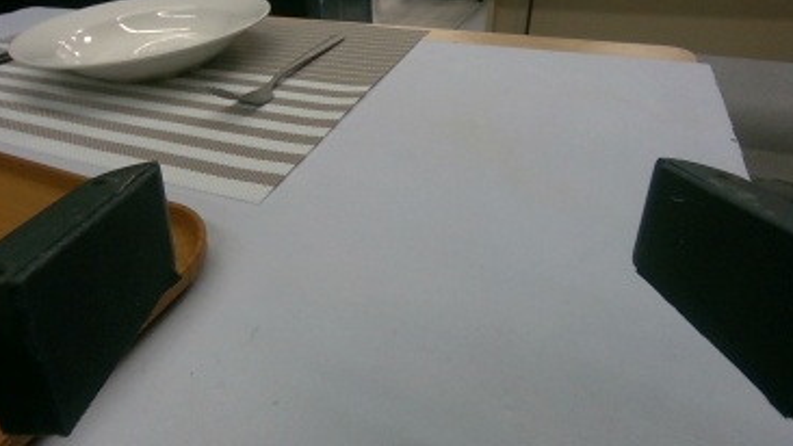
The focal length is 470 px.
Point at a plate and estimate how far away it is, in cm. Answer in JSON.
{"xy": [139, 40], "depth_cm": 46.0}
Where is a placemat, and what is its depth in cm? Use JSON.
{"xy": [228, 148], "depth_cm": 28.9}
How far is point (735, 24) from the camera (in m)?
1.269
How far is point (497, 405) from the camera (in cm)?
14.5
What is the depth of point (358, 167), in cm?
26.3
